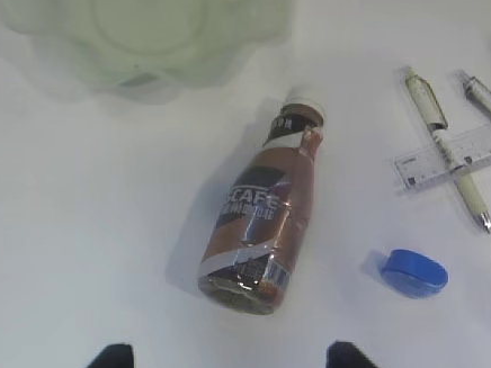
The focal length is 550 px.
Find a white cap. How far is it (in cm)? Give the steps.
Pixel: (303, 95)
Opposite edges: (289, 92), (322, 104)
Span in pixels = sqrt((322 - 289)^2 + (104 - 92)^2) = 35 px
True span ≈ 2.6 cm
Depth = focal length * true span / span in pixels = 550 * 2.6 / 35 = 40.9 cm
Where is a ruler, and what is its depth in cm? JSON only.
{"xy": [488, 145], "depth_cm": 43.4}
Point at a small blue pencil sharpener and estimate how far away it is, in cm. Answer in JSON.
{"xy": [418, 277], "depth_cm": 36.9}
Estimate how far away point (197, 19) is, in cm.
45.2
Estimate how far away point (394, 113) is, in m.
0.446
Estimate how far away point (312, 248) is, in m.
0.406
